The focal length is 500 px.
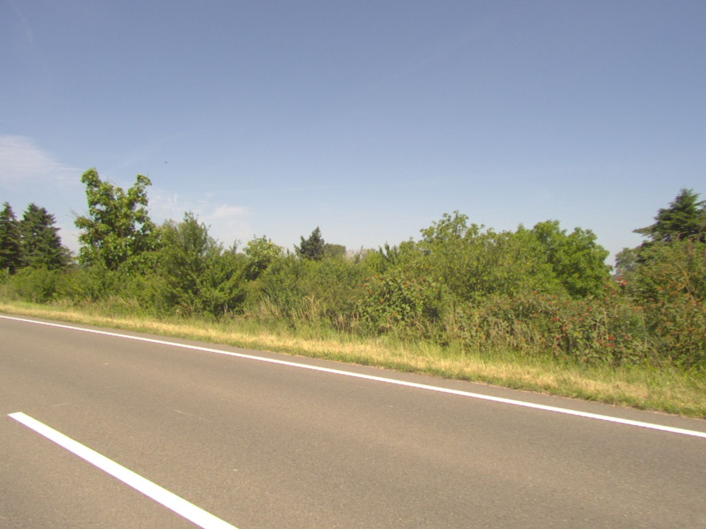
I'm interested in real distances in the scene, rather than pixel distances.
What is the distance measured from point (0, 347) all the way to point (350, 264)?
28.3 ft

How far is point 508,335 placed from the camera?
9067 millimetres

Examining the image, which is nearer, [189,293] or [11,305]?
[189,293]

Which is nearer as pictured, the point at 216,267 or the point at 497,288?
the point at 497,288

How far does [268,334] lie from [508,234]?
3026cm

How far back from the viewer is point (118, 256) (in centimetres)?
2103

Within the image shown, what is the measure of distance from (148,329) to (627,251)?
3906cm

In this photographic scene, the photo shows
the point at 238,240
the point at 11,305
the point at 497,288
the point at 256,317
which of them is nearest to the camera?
the point at 497,288

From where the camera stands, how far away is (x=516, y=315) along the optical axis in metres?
9.42

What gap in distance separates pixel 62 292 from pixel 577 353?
21497 mm

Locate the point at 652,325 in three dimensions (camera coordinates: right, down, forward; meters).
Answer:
(5.14, 1.02, 8.75)

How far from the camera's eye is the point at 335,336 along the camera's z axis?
10.8 m

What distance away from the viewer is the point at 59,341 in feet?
33.9

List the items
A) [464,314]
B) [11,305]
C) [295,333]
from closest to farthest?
[464,314]
[295,333]
[11,305]

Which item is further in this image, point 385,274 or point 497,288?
point 497,288

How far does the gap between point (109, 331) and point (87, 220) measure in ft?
39.4

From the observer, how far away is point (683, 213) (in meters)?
37.3

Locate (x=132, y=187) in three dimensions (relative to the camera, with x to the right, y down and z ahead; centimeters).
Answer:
(-987, -335, 2182)

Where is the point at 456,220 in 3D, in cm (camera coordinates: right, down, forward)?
(831, -347, 4036)

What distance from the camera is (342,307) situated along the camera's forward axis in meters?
12.1

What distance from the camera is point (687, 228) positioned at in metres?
37.1

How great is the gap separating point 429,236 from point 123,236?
87.6 ft

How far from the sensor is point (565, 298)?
9.47 meters
